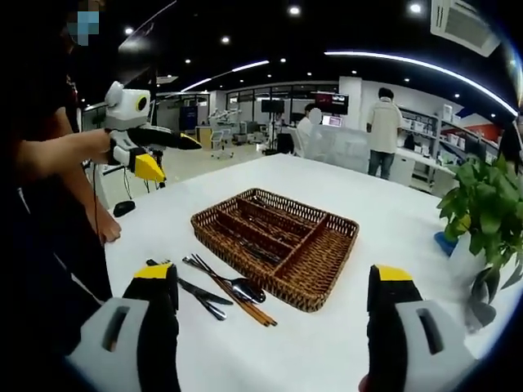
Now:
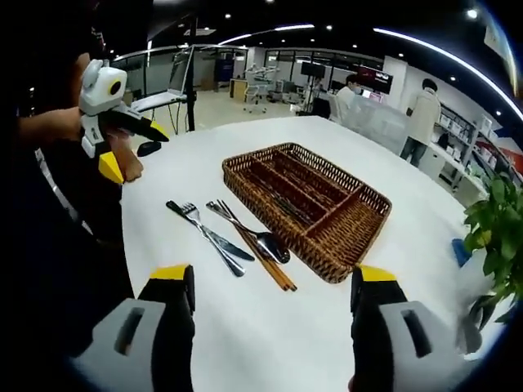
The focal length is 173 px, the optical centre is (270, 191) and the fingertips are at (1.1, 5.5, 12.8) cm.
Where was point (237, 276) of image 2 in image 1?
[220, 320]
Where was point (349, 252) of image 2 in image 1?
[323, 281]
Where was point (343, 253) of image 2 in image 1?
[317, 283]
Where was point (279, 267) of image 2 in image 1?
[256, 307]
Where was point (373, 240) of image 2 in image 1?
[342, 265]
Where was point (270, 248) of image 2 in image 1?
[246, 292]
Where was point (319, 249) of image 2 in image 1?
[289, 285]
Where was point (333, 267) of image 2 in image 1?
[305, 298]
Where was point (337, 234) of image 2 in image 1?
[309, 267]
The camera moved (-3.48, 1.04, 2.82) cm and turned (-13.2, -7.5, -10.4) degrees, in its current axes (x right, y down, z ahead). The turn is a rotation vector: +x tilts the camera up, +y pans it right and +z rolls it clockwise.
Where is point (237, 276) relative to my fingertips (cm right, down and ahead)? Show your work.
Same point in image 1: (220, 320)
Lens distortion: too large to triangulate
Depth ≈ 25.4 cm
Right of the camera ≈ -5.4 cm
Down from the camera ≈ 13.9 cm
From the fingertips = (right, down, depth) - fingertips = (-5.4, 13.9, 25.4) - (1.1, 5.5, 12.8) = (-6.5, 8.4, 12.6) cm
Between the fingers? no
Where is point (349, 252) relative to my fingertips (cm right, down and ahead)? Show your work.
Same point in image 1: (323, 281)
Lens distortion: too large to triangulate
Depth ≈ 29.5 cm
Right of the camera ≈ 15.3 cm
Down from the camera ≈ 11.9 cm
From the fingertips = (right, down, depth) - fingertips = (15.3, 11.9, 29.5) - (1.1, 5.5, 12.8) = (14.2, 6.4, 16.7) cm
Between the fingers? no
